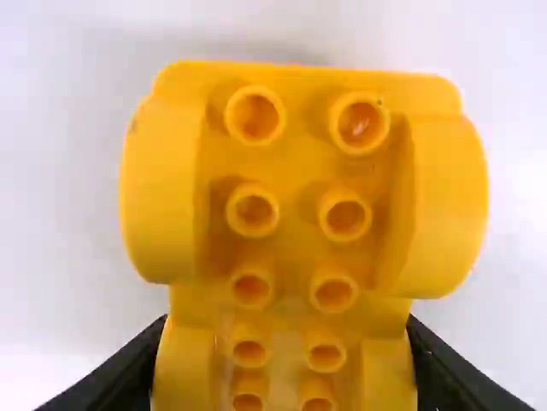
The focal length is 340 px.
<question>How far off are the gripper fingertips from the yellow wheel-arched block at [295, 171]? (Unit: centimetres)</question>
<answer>~5.3 cm</answer>
